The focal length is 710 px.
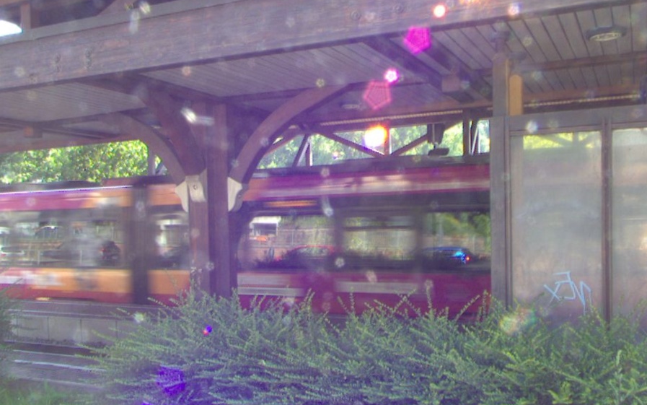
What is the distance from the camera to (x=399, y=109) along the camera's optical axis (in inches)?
308

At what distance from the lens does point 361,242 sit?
14.9m

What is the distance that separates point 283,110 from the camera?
25.7 feet

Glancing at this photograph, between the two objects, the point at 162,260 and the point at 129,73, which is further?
the point at 162,260

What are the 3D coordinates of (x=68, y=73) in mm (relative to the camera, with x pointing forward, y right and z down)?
(5490, -2013, -977)

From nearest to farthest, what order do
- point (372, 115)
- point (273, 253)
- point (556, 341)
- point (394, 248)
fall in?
point (556, 341), point (372, 115), point (394, 248), point (273, 253)

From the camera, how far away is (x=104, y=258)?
18111 millimetres

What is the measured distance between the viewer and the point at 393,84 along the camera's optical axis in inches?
265

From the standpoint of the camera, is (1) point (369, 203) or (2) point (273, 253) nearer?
(1) point (369, 203)

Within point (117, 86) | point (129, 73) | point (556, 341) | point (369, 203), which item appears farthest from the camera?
point (369, 203)

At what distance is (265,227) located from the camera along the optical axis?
16027mm

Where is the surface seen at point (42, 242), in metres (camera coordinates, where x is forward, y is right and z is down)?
(22.10, -9.04, 1.24)

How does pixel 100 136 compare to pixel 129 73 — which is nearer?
pixel 129 73

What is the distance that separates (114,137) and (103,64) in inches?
163

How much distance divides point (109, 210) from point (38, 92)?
12.1m

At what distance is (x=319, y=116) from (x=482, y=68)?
254cm

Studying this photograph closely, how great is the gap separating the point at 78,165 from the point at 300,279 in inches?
782

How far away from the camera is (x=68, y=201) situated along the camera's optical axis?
18689 mm

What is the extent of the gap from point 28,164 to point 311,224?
22.6 meters

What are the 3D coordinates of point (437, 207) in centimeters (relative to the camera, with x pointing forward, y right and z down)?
(1433, 223, 10)

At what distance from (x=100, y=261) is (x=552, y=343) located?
1591cm

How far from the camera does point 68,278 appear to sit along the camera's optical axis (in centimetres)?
1858

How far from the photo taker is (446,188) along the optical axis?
1426 cm
